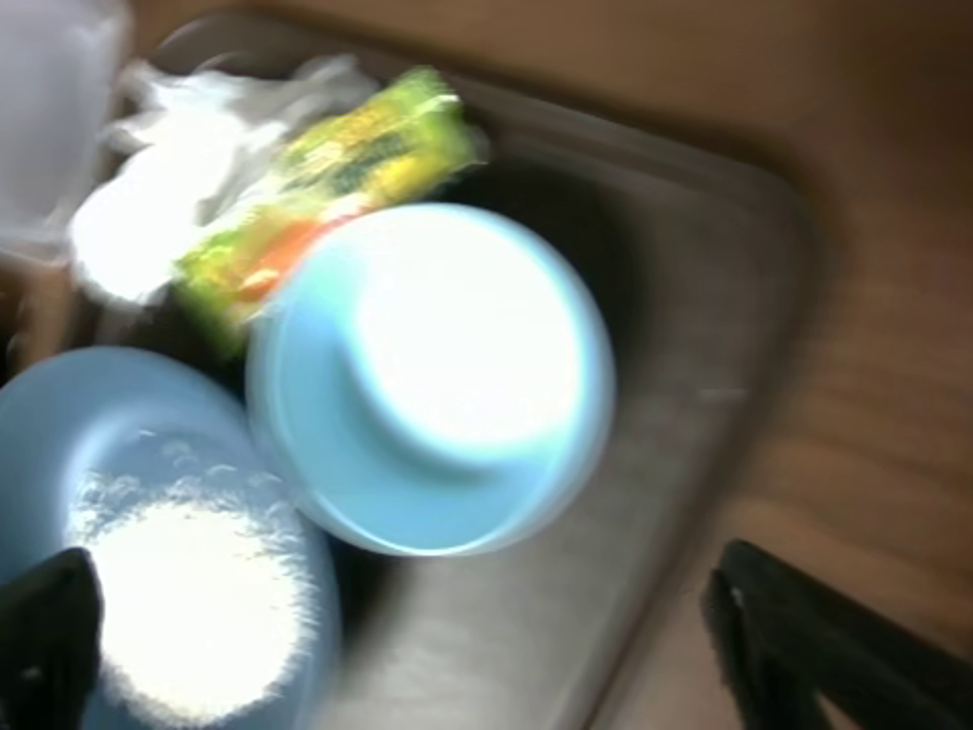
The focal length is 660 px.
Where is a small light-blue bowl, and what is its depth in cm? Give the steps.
Pixel: (414, 487)
Edges: (248, 379), (615, 379)
Size in the image = 615 − 248 = 367 px
True size ≈ 14.0 cm
Distance = focal length × true size ÷ size in the image = 660 × 14.0 ÷ 367 = 25.2 cm
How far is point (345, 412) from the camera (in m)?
0.271
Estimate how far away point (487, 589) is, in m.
0.270
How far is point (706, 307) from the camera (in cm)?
23.7
